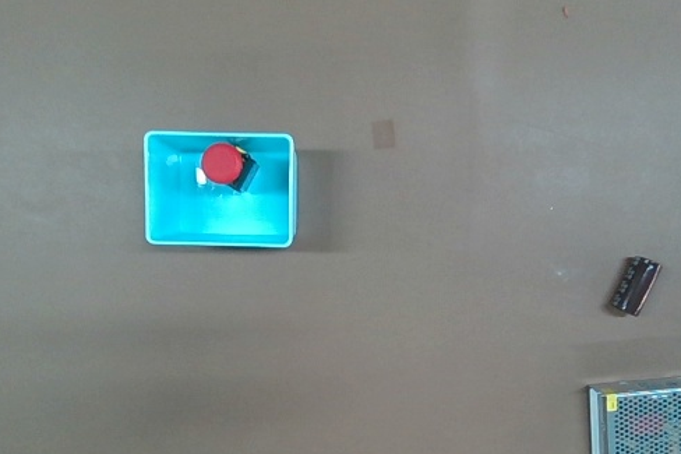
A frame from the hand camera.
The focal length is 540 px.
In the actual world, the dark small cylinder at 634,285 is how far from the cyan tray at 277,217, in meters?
0.392 meters.

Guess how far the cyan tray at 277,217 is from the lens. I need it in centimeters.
59.2 centimeters.

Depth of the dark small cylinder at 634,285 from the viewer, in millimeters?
577 millimeters.

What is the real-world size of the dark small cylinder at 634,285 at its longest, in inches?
2.5 inches.

